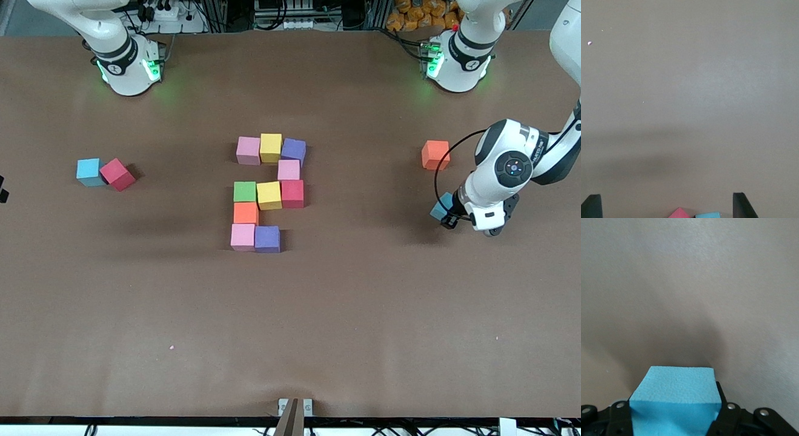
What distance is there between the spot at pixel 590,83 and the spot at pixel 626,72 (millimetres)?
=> around 97 mm
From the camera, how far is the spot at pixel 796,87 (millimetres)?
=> around 558 mm
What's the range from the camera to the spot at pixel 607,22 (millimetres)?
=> around 556 mm
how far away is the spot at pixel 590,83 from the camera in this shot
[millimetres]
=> around 560 mm
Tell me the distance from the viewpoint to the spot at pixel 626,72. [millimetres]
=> around 560 mm
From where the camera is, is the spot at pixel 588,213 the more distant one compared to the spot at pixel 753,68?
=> no
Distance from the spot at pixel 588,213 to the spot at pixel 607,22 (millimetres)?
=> around 535 mm
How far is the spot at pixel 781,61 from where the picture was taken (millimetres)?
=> around 557 mm
